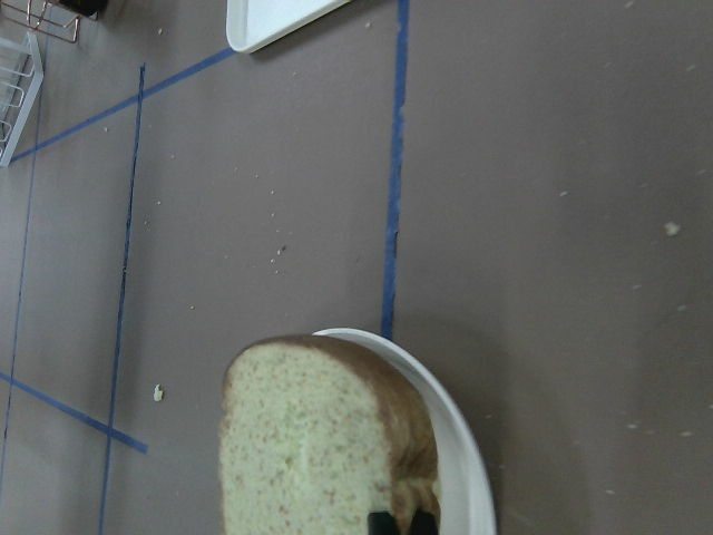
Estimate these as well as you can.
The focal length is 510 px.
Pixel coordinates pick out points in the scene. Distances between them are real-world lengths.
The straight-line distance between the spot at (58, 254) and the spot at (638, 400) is 31 inches.
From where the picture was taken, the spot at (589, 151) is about 10 inches away.
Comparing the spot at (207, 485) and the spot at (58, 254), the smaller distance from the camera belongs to the spot at (207, 485).
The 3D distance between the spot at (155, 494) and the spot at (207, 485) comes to 4 inches.
